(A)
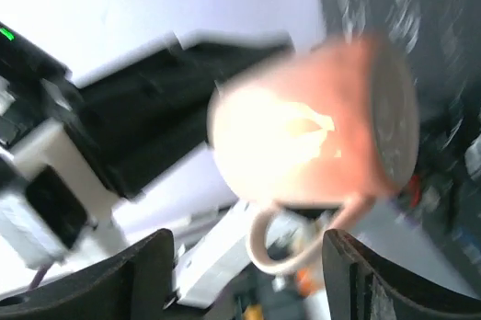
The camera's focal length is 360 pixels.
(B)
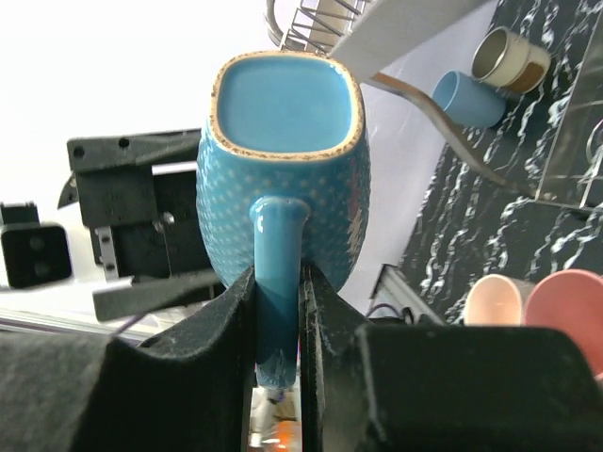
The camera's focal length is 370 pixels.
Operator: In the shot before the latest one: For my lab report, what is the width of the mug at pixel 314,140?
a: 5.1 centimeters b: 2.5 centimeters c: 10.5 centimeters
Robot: c
